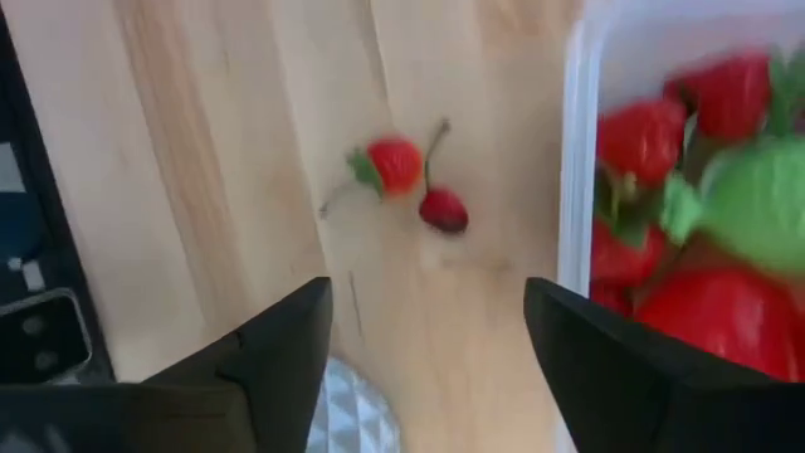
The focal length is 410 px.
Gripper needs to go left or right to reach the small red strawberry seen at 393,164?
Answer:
To reach the small red strawberry seen at 393,164, the hand has to go left.
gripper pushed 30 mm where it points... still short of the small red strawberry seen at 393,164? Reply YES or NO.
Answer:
YES.
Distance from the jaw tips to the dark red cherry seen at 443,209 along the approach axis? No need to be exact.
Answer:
The along-axis distance from the fingertips to the dark red cherry seen at 443,209 works out to 0.07 m.
